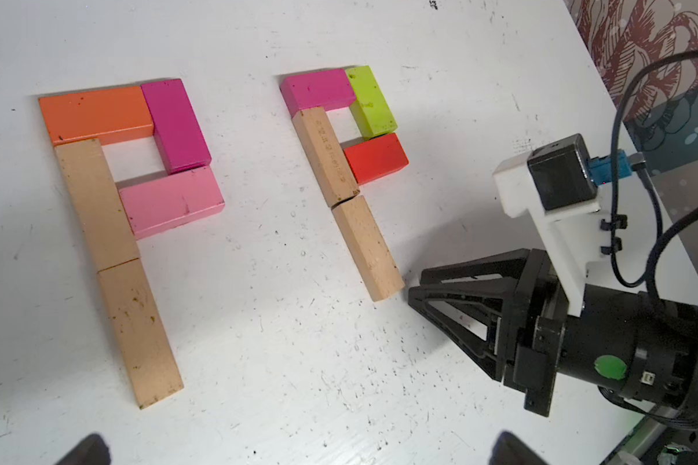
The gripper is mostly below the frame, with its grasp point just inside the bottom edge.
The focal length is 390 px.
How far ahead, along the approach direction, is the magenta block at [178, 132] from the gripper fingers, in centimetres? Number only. 19.8
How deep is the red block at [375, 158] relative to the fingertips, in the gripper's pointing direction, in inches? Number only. 10.0
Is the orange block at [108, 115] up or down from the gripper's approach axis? up
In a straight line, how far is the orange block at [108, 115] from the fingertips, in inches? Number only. 8.8
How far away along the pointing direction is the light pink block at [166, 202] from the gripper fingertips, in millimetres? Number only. 164
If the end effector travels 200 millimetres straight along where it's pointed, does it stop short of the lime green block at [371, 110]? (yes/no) Yes.
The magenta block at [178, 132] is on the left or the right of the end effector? left
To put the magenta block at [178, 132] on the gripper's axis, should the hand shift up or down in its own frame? up
